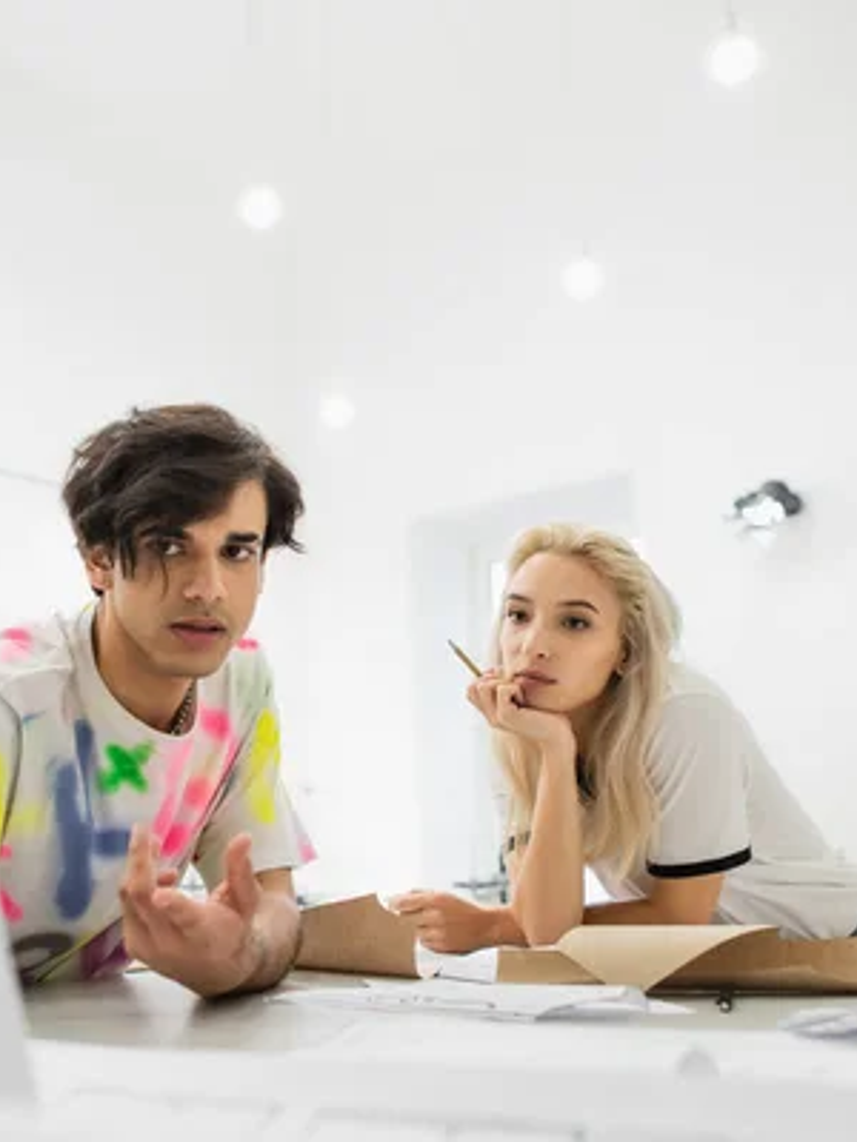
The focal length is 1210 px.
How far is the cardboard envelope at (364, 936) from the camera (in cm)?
107.7
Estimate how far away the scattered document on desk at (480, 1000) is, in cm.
81.7
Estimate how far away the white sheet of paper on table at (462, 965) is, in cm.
117.4
